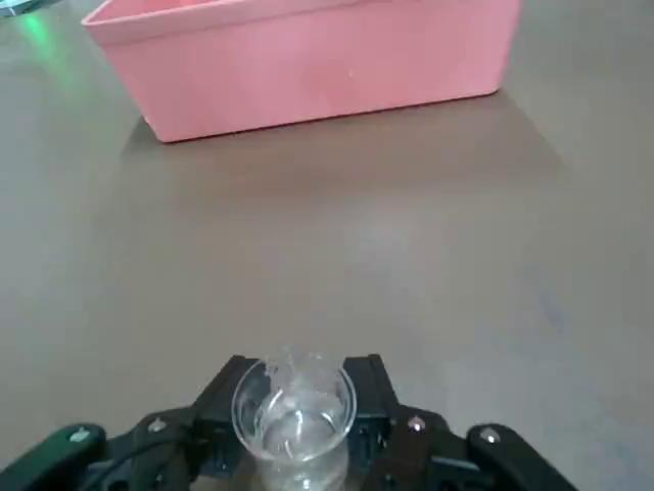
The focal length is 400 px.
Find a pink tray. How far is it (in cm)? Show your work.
Location: (306, 73)
Edge pixels: (117, 71), (503, 71)
Apparent size = 503 - 117 = 386 px
Actual size ≈ 30.1 cm
Distance from the camera = focal length · actual size / apparent size = 400 · 30.1 / 386 = 31.2 cm
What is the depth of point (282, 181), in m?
0.290
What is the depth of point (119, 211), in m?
0.292
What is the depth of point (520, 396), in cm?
16.5
